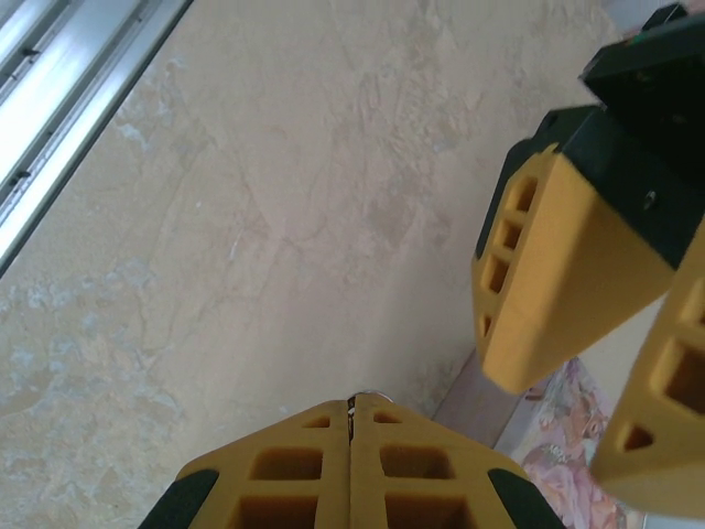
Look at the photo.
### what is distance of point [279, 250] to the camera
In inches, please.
about 11.7 in

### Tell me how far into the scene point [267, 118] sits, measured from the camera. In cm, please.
about 29.8 cm

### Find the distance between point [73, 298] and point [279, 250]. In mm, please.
about 123 mm

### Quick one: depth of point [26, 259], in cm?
about 22.3 cm

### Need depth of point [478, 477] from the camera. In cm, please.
about 6.2 cm

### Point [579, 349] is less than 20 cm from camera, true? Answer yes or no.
yes

